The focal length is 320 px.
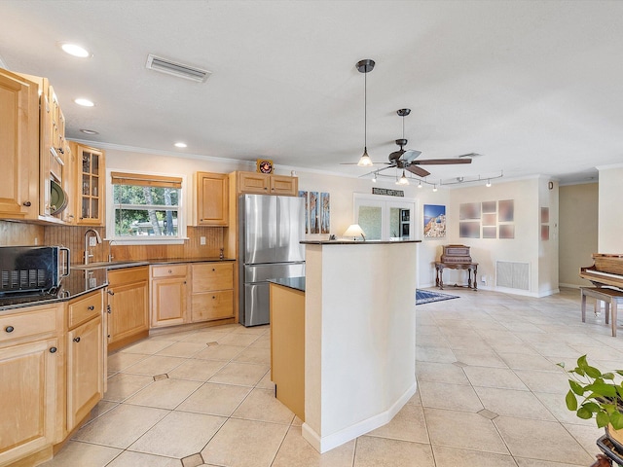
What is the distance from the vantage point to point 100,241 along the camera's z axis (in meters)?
4.02

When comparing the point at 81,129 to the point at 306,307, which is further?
the point at 81,129

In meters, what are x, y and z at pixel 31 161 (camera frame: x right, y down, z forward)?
(-1.70, -0.44, 1.91)

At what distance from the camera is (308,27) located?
1834 mm

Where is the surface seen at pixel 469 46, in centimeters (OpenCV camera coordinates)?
(100, -118, 199)

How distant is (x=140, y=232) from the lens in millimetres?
4387

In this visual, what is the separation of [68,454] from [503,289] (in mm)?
7488

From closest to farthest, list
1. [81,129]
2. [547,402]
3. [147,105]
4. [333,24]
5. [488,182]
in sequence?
[333,24] → [547,402] → [147,105] → [81,129] → [488,182]

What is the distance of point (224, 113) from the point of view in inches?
123

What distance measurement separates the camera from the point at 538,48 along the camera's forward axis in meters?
2.00

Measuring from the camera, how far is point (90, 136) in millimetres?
3834

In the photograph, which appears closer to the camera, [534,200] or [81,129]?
[81,129]

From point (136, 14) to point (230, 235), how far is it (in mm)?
3246

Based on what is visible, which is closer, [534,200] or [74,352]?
[74,352]

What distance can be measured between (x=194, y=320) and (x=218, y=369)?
1417 millimetres

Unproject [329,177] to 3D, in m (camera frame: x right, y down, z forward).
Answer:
(0.35, -1.08, 6.07)

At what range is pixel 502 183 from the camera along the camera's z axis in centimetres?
684

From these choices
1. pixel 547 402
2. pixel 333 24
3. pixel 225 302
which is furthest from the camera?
pixel 225 302

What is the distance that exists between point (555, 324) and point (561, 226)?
4.07 metres

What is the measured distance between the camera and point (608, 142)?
4031 mm

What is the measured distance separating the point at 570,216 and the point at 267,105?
7.63 meters

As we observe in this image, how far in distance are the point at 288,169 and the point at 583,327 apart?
4.90m

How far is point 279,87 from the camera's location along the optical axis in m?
2.58
